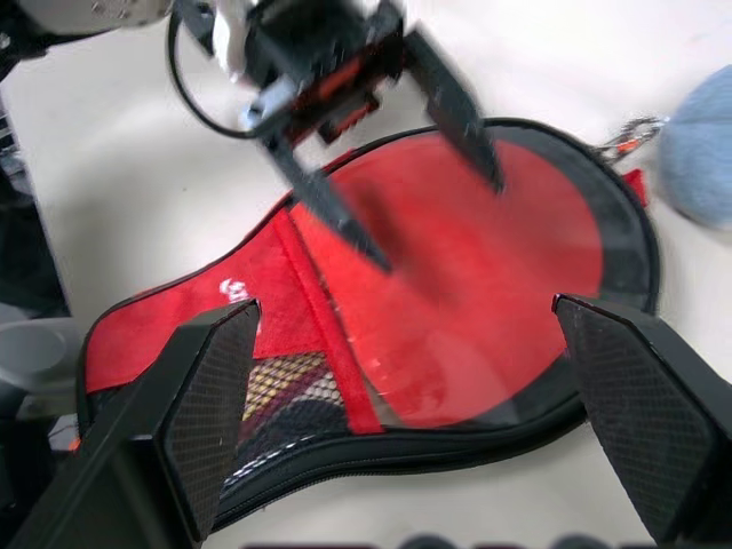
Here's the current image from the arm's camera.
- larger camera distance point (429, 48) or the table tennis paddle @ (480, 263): table tennis paddle @ (480, 263)
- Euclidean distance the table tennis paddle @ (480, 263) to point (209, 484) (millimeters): 177
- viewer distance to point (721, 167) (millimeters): 203
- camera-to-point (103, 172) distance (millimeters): 323
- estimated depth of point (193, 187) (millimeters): 306
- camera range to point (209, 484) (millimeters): 72
